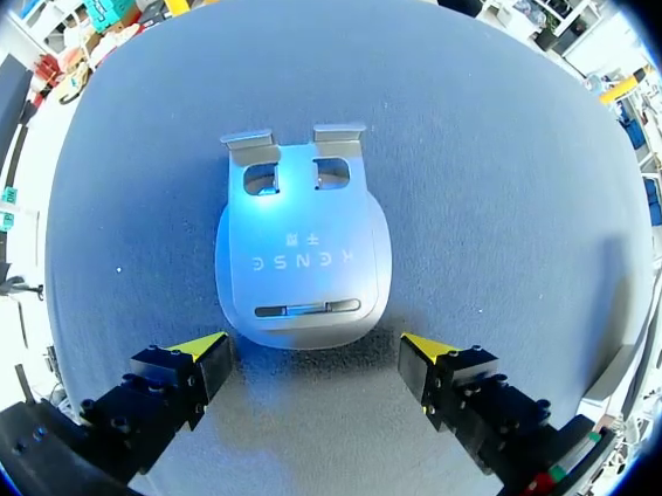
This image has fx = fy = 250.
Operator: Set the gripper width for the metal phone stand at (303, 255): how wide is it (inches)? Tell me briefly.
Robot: Edge to edge, the metal phone stand at (303, 255) spans 3.3 in.
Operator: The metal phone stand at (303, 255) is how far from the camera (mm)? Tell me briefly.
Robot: The camera sees the metal phone stand at (303, 255) at a depth of 95 mm.
